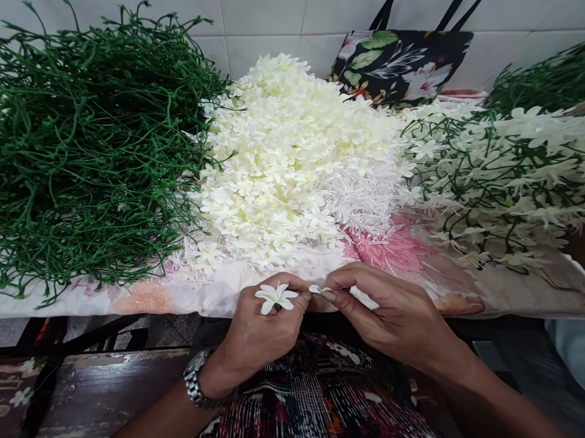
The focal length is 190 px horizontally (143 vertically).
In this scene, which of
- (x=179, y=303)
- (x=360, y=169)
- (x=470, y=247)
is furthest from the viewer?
(x=470, y=247)

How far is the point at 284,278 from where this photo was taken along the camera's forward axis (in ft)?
0.589

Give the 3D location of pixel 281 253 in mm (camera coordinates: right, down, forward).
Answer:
(-14, 56, 237)

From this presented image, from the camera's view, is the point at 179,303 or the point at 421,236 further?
the point at 421,236

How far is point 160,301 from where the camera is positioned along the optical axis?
19.7 centimetres

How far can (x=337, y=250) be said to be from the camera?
268mm

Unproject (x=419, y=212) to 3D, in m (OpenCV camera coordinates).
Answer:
(0.181, -0.013, 0.325)

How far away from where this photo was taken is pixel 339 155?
0.886 ft

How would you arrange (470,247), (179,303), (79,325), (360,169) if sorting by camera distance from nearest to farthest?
1. (179,303)
2. (360,169)
3. (470,247)
4. (79,325)

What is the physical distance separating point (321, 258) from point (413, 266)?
112 millimetres

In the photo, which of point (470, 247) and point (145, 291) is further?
point (470, 247)

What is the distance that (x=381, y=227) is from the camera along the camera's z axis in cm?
28.6

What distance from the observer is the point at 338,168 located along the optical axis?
25.0 cm

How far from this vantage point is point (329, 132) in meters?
0.255

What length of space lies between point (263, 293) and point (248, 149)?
0.207 m

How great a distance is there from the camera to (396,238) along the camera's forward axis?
0.959 ft

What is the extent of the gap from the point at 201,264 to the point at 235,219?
0.086m

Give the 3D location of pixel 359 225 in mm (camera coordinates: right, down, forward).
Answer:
(86, 12, 279)

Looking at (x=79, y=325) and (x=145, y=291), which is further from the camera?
(x=79, y=325)

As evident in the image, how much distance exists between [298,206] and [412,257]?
0.169 metres

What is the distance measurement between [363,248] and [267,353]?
0.617 ft

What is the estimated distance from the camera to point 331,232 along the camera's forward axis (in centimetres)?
25.6

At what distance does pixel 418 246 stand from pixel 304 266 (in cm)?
15.7
